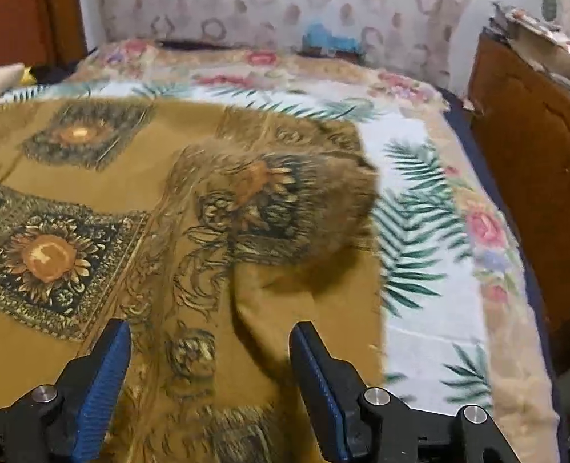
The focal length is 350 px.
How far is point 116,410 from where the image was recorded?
0.121 metres

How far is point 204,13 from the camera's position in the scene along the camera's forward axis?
5.754ft

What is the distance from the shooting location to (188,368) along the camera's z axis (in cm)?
13.0

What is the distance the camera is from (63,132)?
0.814 feet

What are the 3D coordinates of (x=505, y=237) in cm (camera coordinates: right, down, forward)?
(49.3, 1.1, 66.8)

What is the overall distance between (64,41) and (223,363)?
156.3cm

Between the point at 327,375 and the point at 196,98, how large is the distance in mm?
315

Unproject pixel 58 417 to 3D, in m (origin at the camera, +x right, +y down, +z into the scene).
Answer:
(-0.049, 0.043, 0.059)

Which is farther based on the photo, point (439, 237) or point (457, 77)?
point (457, 77)

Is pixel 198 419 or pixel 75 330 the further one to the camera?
pixel 75 330

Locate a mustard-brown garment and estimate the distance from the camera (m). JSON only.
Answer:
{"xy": [48, 257], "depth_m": 0.164}

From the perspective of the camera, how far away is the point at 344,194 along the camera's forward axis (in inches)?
6.59

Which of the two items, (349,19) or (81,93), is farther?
(349,19)

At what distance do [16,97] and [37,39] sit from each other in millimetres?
987

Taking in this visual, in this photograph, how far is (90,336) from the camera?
140mm

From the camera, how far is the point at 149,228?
0.193 m

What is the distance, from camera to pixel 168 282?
5.89 inches

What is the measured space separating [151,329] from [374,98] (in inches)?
44.59
